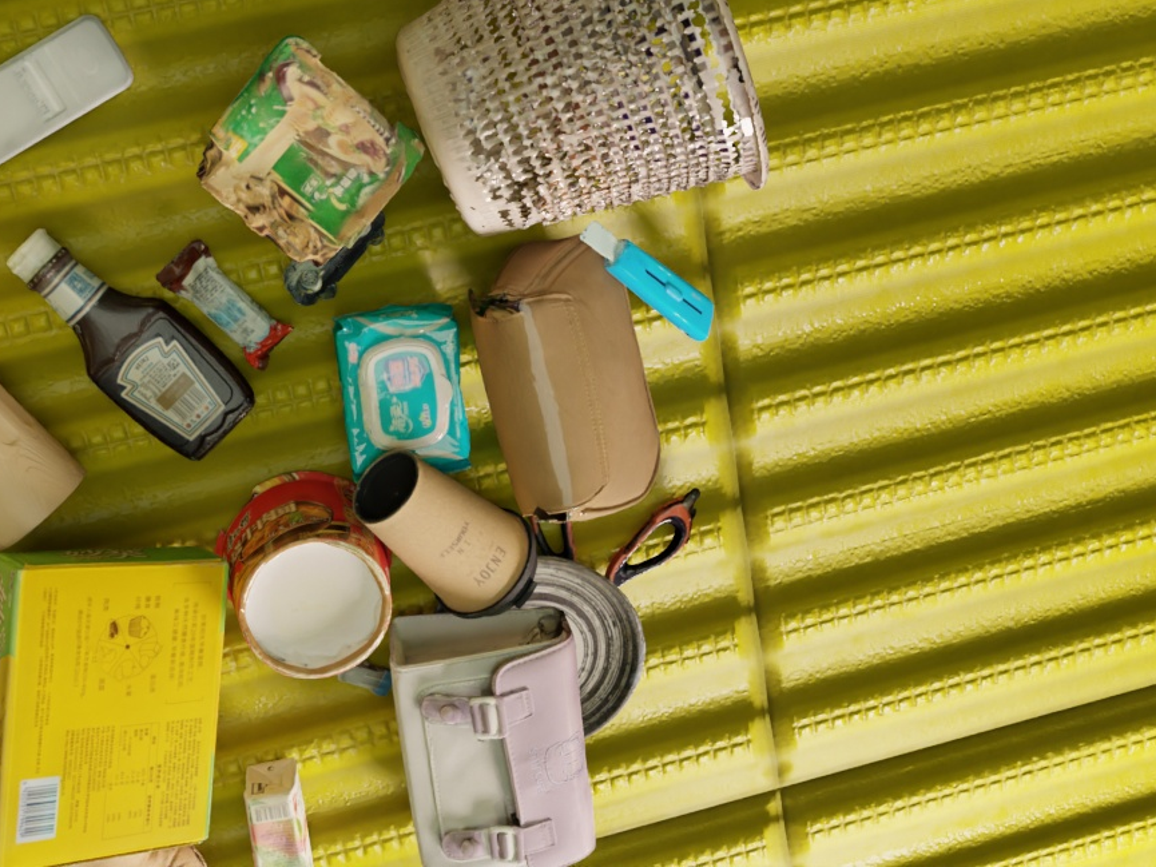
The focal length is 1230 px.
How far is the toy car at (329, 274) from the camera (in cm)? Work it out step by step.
Endpoints: (285, 286), (384, 233)
True span ≈ 8.2 cm
Apparent span = √((384 − 285)² + (286 − 233)²) = 112 px
Depth = focal length × true span / apparent span = 1230 × 8.2 / 112 = 90.1 cm
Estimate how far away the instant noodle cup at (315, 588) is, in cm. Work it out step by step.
Endpoints: (303, 471), (303, 679)
True span ≈ 15.5 cm
Apparent span = 679 − 471 = 208 px
Depth = focal length × true span / apparent span = 1230 × 15.5 / 208 = 91.7 cm
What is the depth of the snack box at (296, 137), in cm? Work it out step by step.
Endpoints: (235, 99), (377, 218)
True span ≈ 12.6 cm
Apparent span = √((377 − 235)² + (218 − 99)²) = 185 px
Depth = focal length × true span / apparent span = 1230 × 12.6 / 185 = 83.8 cm
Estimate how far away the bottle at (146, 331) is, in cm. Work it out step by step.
Endpoints: (28, 237), (226, 435)
True span ≈ 20.0 cm
Apparent span = √((226 − 28)² + (435 − 237)²) = 280 px
Depth = focal length × true span / apparent span = 1230 × 20.0 / 280 = 87.9 cm
